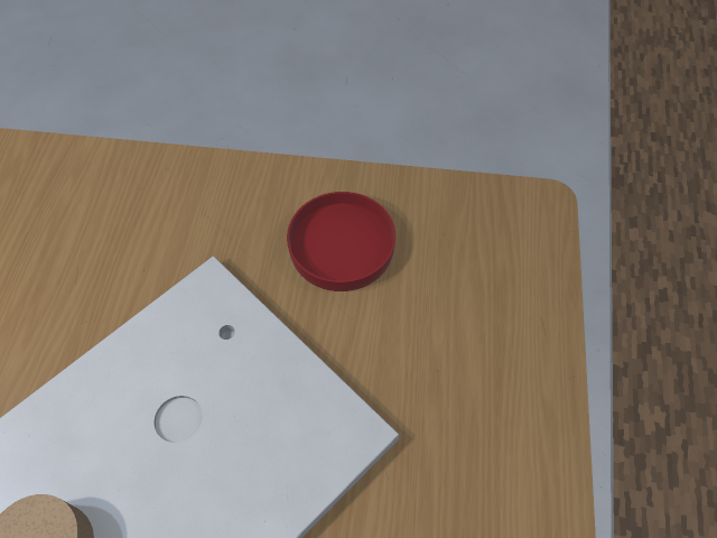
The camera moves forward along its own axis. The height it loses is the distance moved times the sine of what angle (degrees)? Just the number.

59

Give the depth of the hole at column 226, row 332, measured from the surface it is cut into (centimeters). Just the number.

0.7

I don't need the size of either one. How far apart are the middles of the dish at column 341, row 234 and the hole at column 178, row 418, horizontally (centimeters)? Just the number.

14.4

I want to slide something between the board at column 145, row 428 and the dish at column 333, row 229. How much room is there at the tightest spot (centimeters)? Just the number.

3.1

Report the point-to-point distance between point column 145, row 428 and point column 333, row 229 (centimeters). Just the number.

16.4

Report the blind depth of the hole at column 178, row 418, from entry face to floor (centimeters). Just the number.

0.3

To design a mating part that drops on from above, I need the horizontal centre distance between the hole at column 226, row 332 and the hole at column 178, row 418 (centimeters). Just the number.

5.5

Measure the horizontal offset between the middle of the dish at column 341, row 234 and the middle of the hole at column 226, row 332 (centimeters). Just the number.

9.2

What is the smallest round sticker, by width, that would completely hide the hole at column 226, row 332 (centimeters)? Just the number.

0.9

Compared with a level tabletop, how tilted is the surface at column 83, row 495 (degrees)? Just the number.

0

